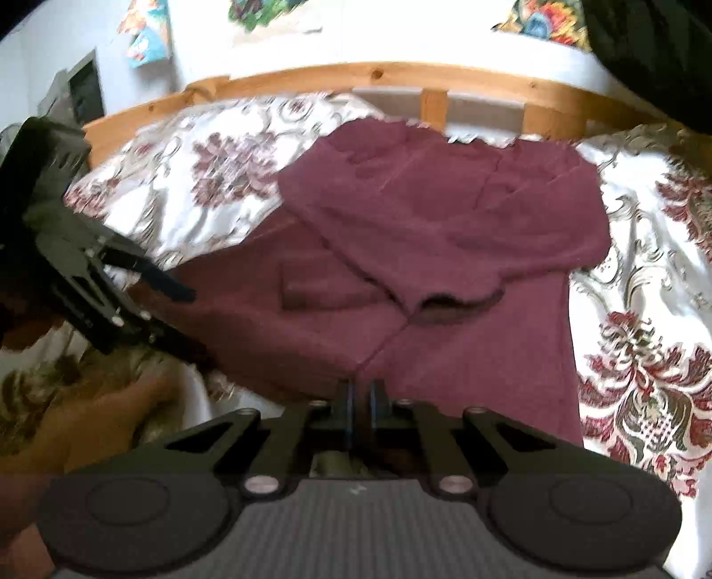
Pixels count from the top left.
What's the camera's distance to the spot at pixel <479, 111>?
50.6 cm.
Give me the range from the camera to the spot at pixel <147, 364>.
24.6 cm.
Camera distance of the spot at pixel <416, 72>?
48.1 cm.
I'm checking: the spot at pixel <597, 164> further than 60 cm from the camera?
No.
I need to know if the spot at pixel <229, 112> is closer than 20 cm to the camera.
No.
